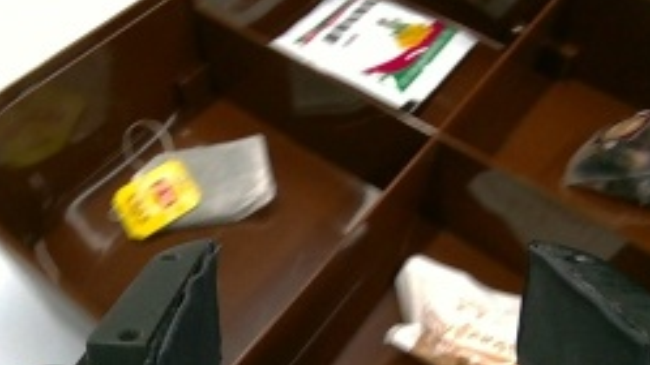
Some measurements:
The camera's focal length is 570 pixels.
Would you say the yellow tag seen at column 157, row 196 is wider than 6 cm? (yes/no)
no

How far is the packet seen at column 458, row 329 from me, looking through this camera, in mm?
~207 mm

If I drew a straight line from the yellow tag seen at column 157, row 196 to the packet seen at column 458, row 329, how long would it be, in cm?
~13 cm

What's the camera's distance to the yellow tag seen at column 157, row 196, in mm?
~238 mm

